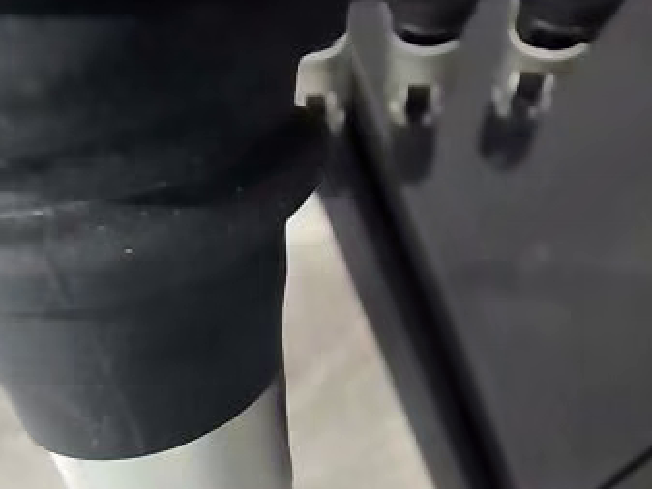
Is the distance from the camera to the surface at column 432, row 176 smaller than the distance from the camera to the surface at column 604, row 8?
No.
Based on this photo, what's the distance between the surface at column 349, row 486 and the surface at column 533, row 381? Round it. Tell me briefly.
Just about 11 cm.
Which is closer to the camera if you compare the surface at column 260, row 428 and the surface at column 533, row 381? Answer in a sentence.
That's the surface at column 260, row 428.
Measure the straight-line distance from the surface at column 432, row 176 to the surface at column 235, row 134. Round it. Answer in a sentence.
My estimate is 23 cm.
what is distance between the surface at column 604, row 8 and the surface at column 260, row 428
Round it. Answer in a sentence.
The distance is about 9 cm.
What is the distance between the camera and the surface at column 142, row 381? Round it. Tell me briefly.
6 cm from the camera.
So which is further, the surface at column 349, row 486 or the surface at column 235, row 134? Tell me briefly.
Probably the surface at column 349, row 486.
